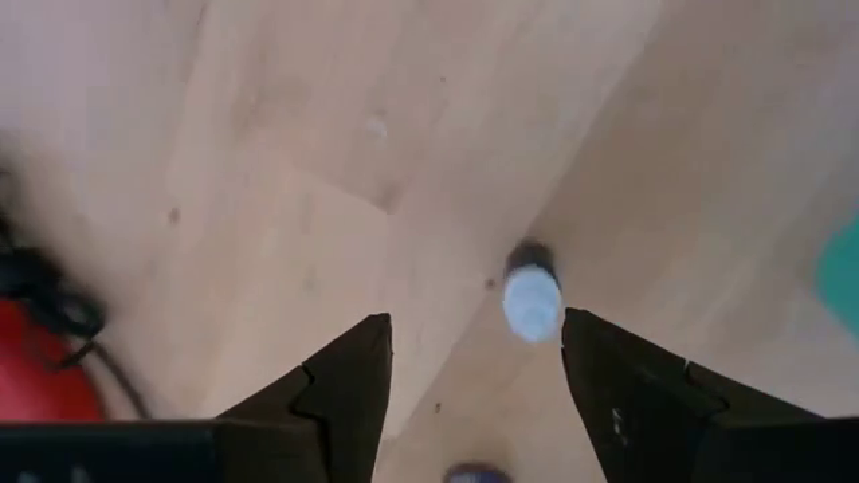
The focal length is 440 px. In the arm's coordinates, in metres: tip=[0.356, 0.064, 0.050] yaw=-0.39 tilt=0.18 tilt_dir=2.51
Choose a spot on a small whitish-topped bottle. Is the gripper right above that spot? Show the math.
Small whitish-topped bottle: pixel (532, 298)
Going straight down, the gripper lands at: (488, 245)
Offset right in the image: about 0.016 m
Offset up in the image: about -0.008 m
Image right, in the arm's axes = (cos(yaw), sin(yaw)) = (cos(-0.39), sin(-0.39)) = (0.925, -0.380)
Image up, in the arm's axes = (-sin(yaw), cos(yaw)) = (0.380, 0.925)
Move = offset right * image right + offset up * image up = 0.016 * (0.925, -0.380) + (-0.008) * (0.380, 0.925) = (0.012, -0.013) m
Goal = tip + move = (0.356, 0.064) + (0.012, -0.013) = (0.368, 0.051) m
Length of the move = sqrt(0.012^2 + (-0.013)^2) = 0.018 m
Lined up (within 0.02 m)? 0.018 < 0.02, so yes
